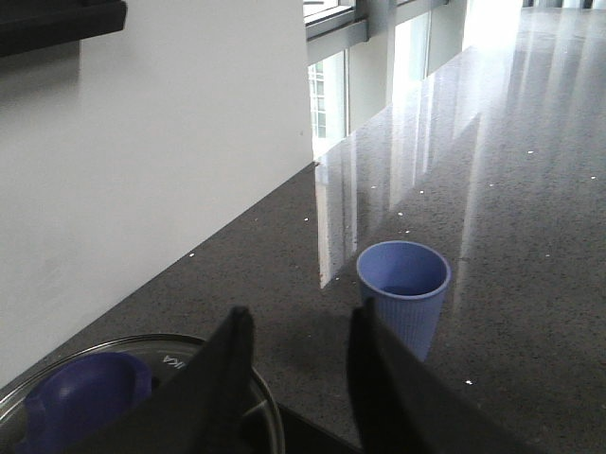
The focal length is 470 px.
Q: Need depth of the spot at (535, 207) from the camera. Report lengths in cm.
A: Maybe 68.9 centimeters.
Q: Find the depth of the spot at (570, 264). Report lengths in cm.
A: Roughly 57.5 centimeters.
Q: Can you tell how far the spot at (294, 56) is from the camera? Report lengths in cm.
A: 72.7 centimeters, roughly.
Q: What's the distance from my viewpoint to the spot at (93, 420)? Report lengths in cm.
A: Its depth is about 21.5 centimeters.
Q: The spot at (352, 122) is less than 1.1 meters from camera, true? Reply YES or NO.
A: NO.
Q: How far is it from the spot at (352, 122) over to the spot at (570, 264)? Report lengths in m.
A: It's about 1.362 meters.
